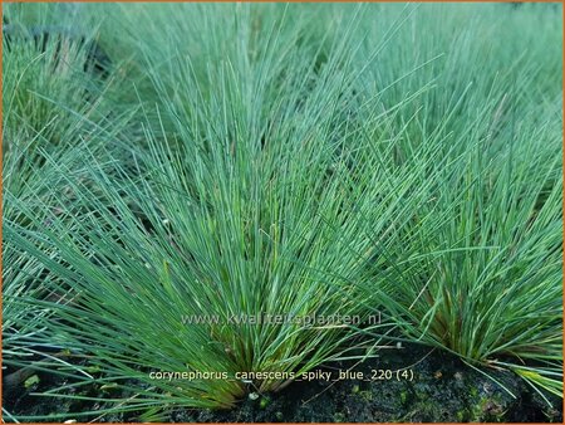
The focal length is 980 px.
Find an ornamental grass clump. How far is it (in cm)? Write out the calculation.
Position in the image: (224, 229)
Endpoints: (84, 414), (352, 22)
Span in the image = √((352 - 84)² + (414 - 22)²) = 475 px
True span ≈ 26.0 cm
Distance = focal length · true span / span in the image = 980 · 26.0 / 475 = 53.6 cm
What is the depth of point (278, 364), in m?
0.52
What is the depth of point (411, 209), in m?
0.54
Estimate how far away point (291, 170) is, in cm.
55.1
